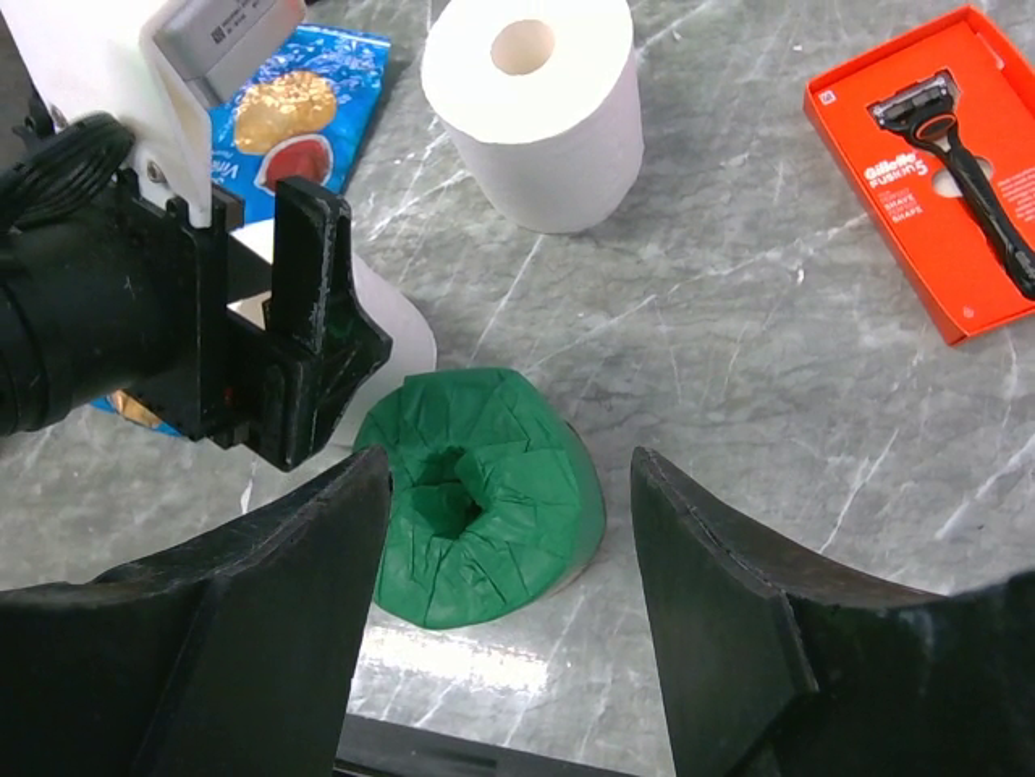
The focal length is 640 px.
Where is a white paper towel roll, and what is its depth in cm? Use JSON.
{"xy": [529, 80], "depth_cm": 31.8}
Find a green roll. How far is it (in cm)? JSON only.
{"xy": [497, 502], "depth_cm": 26.1}
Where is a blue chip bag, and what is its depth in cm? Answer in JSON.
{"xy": [296, 120], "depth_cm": 45.8}
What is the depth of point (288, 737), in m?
0.09
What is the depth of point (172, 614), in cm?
6.1
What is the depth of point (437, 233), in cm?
42.9
